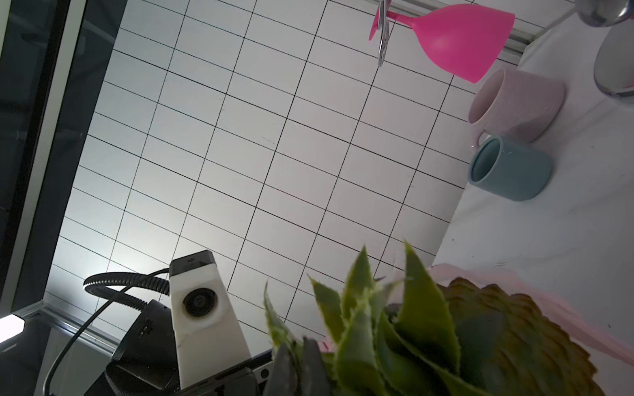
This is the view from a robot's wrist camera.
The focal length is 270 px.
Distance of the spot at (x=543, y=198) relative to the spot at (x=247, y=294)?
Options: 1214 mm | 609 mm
609 mm
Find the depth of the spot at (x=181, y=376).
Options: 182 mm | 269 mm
182 mm
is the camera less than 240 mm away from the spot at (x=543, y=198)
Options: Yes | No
No
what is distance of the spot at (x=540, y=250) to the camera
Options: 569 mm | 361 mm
361 mm
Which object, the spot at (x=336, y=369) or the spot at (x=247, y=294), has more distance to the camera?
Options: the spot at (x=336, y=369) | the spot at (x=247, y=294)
the spot at (x=247, y=294)
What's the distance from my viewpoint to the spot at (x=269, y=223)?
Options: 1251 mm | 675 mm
675 mm
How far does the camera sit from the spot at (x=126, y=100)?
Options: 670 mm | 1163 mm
670 mm
